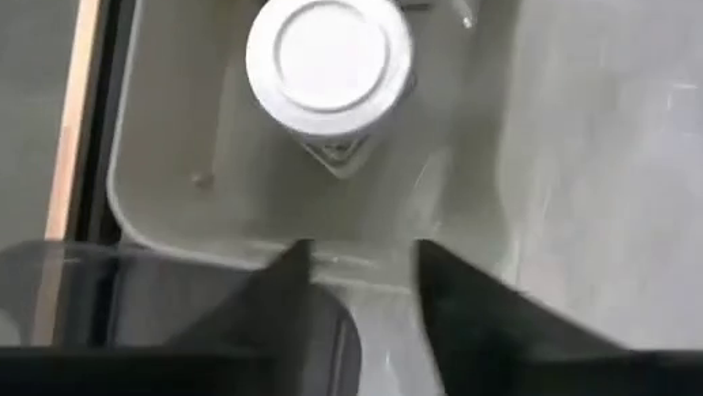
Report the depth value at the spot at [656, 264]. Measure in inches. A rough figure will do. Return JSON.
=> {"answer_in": 9}
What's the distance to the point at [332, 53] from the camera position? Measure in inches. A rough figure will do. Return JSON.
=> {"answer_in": 4}
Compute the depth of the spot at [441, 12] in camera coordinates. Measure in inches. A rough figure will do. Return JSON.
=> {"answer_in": 9}
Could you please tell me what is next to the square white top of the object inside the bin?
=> The white top is actually round, not square.
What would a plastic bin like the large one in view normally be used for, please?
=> It is normally used for storing or carrying things.
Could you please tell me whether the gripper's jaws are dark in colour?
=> Yes, they are dark.
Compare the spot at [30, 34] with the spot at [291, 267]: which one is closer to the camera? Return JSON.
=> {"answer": "spot at [291, 267]"}
